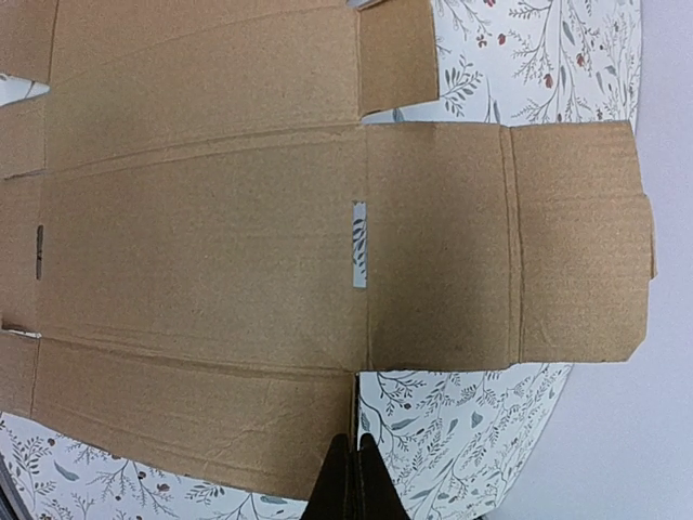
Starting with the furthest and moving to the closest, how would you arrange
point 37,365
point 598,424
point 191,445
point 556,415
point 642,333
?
point 556,415 > point 598,424 > point 37,365 > point 191,445 > point 642,333

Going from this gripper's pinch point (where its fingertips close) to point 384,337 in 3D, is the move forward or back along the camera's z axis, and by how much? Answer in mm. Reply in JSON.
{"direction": "forward", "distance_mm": 28}

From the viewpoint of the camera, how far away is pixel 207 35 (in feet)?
0.433

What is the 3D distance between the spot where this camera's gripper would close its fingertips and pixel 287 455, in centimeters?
3.7

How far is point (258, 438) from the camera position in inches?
4.77

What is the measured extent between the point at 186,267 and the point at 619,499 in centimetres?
61.9

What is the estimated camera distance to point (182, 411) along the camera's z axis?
0.422 ft

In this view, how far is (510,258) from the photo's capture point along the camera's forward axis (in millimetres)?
113

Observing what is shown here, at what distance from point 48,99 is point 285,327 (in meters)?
0.186

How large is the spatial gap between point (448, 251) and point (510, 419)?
439 millimetres

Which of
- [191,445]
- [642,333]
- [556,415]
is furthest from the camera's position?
[556,415]

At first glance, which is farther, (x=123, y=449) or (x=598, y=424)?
(x=598, y=424)

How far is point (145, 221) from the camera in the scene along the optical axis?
0.139 meters

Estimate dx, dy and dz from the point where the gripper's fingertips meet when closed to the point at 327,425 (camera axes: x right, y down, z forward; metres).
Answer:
(-0.008, 0.004, 0.023)

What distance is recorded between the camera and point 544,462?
494 millimetres

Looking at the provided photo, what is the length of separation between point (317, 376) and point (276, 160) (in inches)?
3.08

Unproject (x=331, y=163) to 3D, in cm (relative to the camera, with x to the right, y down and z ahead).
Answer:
(-0.6, -3.3, 12.6)

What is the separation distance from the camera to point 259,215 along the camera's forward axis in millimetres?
131

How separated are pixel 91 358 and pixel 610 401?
593 mm

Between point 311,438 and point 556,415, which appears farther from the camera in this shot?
point 556,415

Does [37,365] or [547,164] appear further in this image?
[37,365]

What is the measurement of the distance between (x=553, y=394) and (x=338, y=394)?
0.509m

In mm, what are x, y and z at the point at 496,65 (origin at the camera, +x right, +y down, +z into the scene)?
(128, -166, 272)

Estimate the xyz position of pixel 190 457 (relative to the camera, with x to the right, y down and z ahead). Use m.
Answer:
(-0.063, 0.079, 0.123)

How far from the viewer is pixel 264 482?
4.53 inches

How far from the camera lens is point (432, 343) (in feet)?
0.388

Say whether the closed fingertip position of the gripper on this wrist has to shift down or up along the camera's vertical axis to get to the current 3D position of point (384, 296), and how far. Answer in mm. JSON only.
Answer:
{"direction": "up", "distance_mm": 40}
